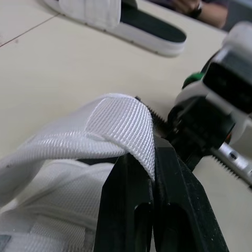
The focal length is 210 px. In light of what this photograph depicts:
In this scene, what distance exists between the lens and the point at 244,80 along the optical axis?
0.118 metres

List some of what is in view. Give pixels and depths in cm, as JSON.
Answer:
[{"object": "white strap", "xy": [115, 123], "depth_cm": 7.0}]

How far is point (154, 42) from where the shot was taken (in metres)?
0.343

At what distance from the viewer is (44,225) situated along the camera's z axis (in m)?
0.093

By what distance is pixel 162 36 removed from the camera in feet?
1.120

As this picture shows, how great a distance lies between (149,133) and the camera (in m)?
0.076

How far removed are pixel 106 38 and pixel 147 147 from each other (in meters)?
0.313

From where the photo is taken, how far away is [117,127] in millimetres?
69

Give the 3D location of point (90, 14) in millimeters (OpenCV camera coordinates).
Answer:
(-58, -183, 336)

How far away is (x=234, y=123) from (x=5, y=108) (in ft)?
0.655

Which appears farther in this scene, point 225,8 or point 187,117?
point 225,8

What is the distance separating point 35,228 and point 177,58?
341 mm

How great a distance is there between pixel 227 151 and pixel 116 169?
115 millimetres

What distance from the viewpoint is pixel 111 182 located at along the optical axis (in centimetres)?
6.3

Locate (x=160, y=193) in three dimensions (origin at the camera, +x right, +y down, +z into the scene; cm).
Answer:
(1.0, 2.0, 6.1)

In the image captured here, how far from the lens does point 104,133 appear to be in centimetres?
6.6

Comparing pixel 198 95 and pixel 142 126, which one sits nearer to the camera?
pixel 142 126

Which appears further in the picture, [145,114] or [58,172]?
[58,172]
